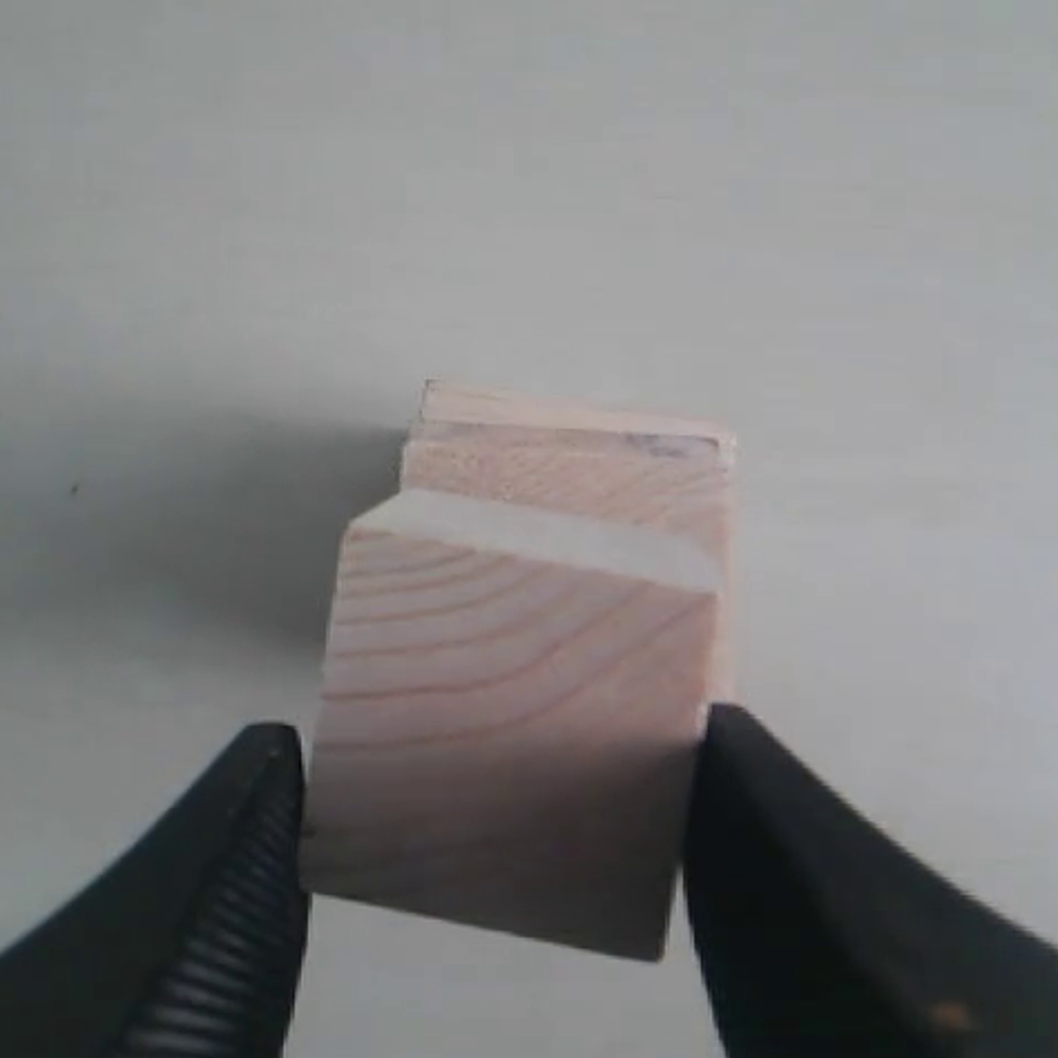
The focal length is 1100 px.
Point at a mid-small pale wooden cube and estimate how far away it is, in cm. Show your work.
Pixel: (514, 664)
Opposite edges: (325, 688), (694, 752)
Size in pixels = √((694 - 325)² + (752 - 688)²) = 375 px
Physical size ≈ 3.9 cm
Depth = focal length · physical size / size in pixels = 1100 · 3.9 / 375 = 11.4 cm
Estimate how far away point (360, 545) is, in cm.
11.4
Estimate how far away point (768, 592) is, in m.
0.356
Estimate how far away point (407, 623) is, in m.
0.114
